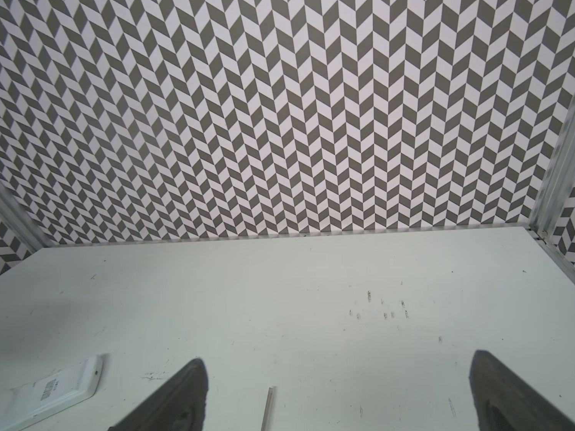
the depth at point (192, 24)? Use a full sentence.
=> The distance from the camera to point (192, 24) is 42.4 cm.
What is the direct line distance between point (70, 244) and point (395, 377)? Use a full sentence.
=> The straight-line distance between point (70, 244) and point (395, 377) is 79.2 cm.
From where this photo was taken, how far away is point (412, 0)? Use a full sentence.
=> Along the camera's viewing axis, point (412, 0) is 34.3 cm out.
At what distance from the camera does point (70, 244) appear? Use a full sentence.
=> Along the camera's viewing axis, point (70, 244) is 72.0 cm out.
